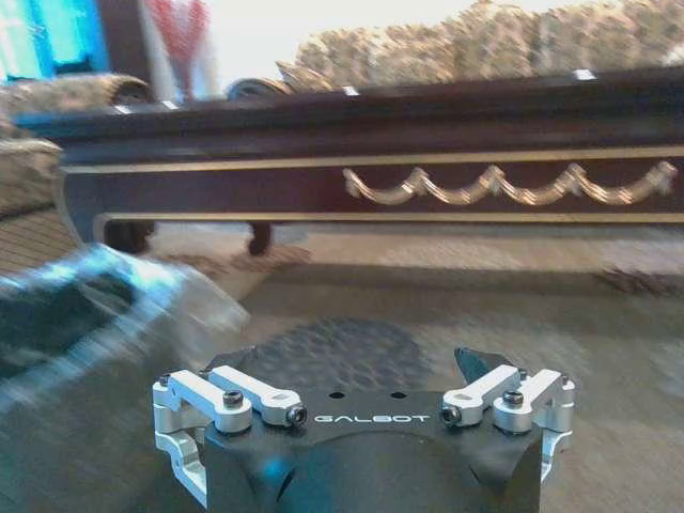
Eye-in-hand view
Find the real distance, not the image one, between point (667,250) and point (617,189). -> about 1.06 m
Which one's further back, point (667,250) or point (562,114)? -> point (667,250)
Find the depth of point (46,88). -> about 1.52 m
Say which is nearer to the lens: point (193,18) or point (648,113). -> point (648,113)
Let me know the depth of point (210,52). -> about 2.77 m
